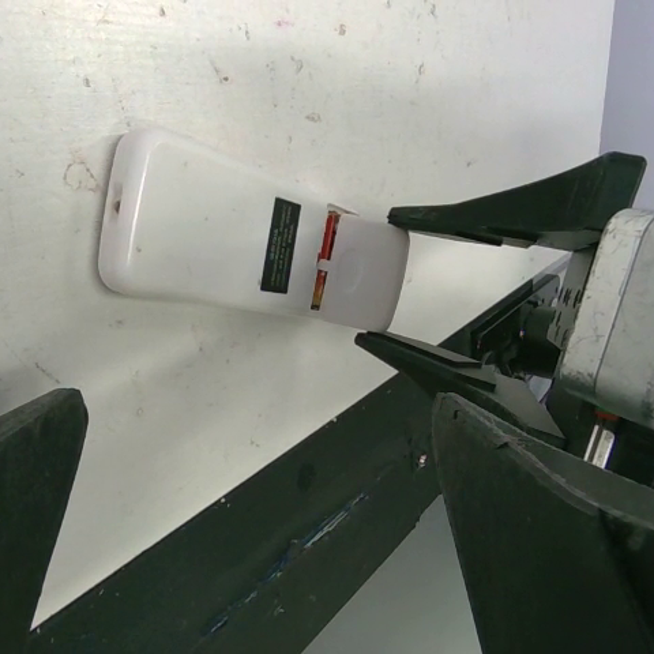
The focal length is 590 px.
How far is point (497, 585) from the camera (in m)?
0.105
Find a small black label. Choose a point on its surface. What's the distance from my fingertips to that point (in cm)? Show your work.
Where the fingertips would meet: pixel (256, 401), depth ≈ 14.9 cm
Small black label: pixel (286, 210), depth ≈ 23.6 cm
Forward = object depth − fingertip depth = 23.6 − 14.9 = 8.7 cm
Right of the fingertips ≈ 0.9 cm
Down from the fingertips ≈ -6.6 cm
Straight-line distance = √(forward² + right² + down²) = √(8.7² + 0.9² + (-6.6)²) = 11.0 cm
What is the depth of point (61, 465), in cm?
13.5
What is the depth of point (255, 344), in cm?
26.4
